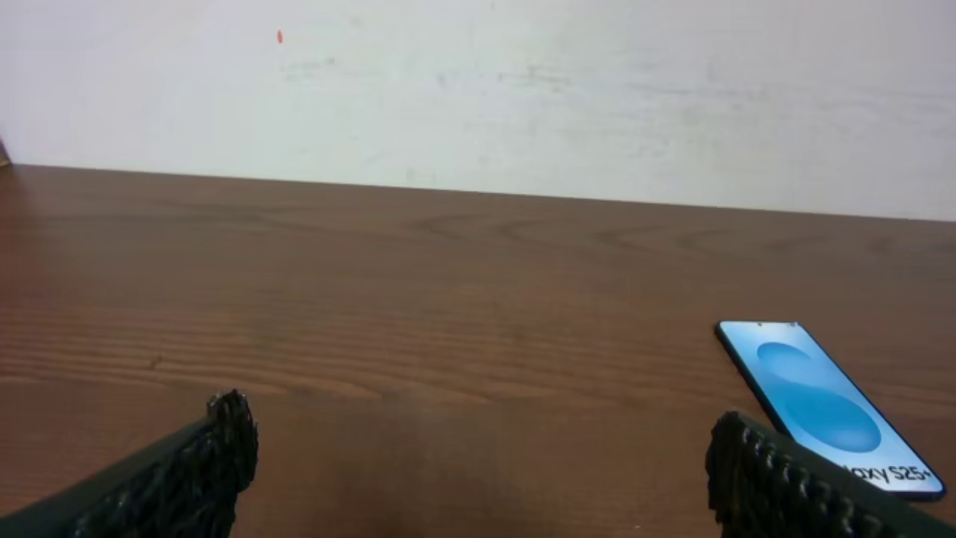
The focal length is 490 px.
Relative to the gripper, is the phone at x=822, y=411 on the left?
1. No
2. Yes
1
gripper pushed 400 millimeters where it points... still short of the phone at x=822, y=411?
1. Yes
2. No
2
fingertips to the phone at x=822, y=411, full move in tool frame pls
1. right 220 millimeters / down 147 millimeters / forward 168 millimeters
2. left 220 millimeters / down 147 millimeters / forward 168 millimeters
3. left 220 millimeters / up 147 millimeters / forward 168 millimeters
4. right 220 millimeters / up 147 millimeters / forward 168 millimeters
1
